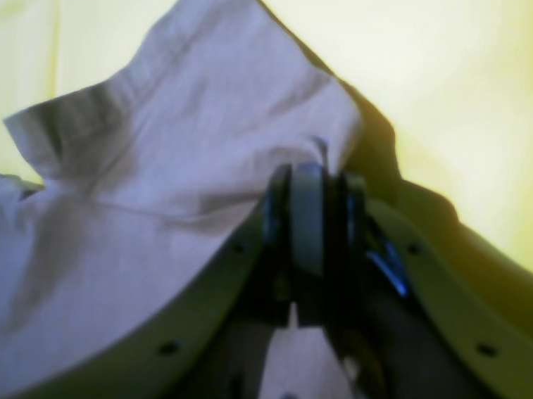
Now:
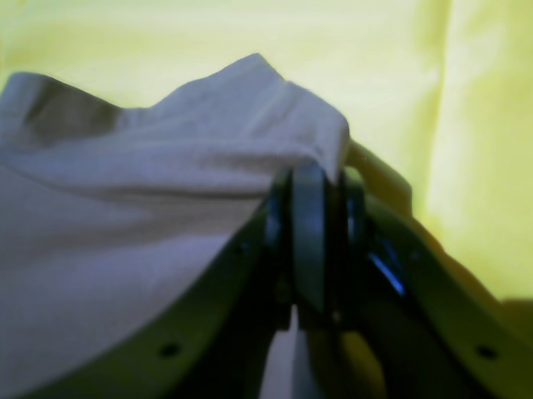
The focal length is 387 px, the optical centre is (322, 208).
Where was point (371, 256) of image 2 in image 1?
on the gripper
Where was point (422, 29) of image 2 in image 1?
out of view
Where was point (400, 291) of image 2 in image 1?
on the gripper
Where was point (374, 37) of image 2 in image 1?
out of view
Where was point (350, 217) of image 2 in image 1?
on the gripper
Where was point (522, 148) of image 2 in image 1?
out of view
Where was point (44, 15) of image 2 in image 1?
out of view
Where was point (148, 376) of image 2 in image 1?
on the gripper
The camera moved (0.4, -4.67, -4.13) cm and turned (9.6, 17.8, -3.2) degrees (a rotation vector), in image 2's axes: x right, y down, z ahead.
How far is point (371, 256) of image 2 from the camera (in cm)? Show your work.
In image 1: it moves with the camera, so can't triangulate
Estimated depth: about 9.0 cm
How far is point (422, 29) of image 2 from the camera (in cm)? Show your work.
In image 1: out of view, so can't triangulate
Estimated depth: about 18.8 cm
